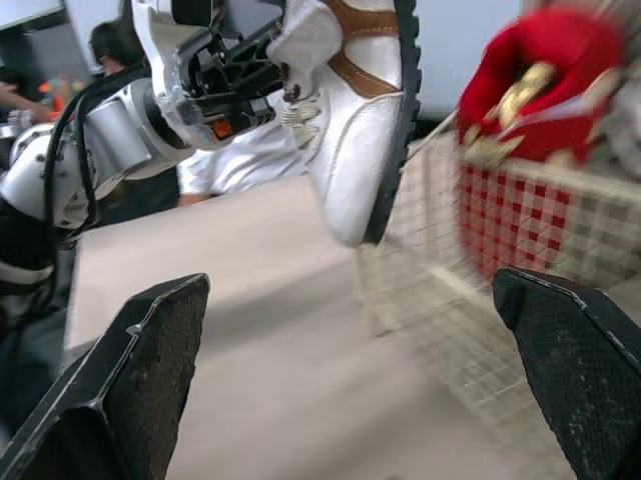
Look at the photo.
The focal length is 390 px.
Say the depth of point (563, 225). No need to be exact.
21 cm.

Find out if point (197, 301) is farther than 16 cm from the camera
Nope.

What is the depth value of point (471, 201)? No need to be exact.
25 cm.

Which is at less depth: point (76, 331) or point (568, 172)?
Point (568, 172).

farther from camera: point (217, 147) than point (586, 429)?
Yep.

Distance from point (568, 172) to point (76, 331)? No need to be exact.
41 cm.

